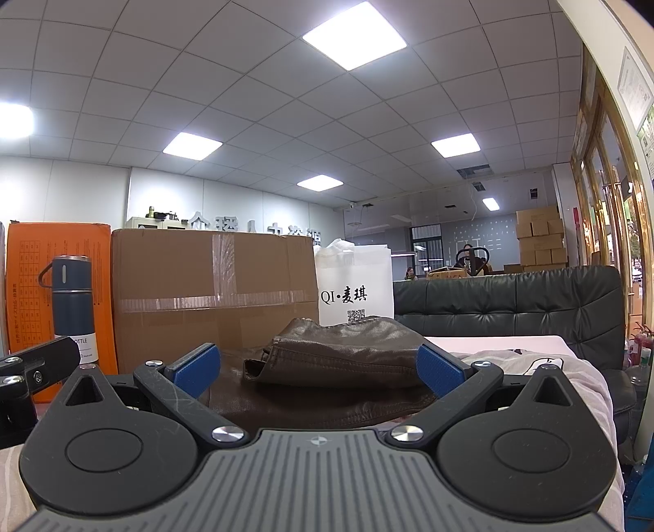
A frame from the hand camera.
* **viewer distance to the brown box at pixel column 213, row 287 (m):** 0.51
* **distant one of the bag at pixel column 356, row 291, the jacket at pixel column 343, row 368:** bag
* **camera-nearest of the bottle at pixel column 74, row 303 and point column 542, row 58:** bottle at pixel column 74, row 303
* **front-most of point column 526, row 66, the sofa at pixel column 511, row 303:** sofa at pixel column 511, row 303
* **closer to viewer the light cloth at pixel column 526, row 366 vs point column 559, row 157:** light cloth at pixel column 526, row 366
* **depth of point column 275, row 287 (m):** 0.59
* **point column 552, row 120 or point column 396, row 42 farther away:** point column 552, row 120
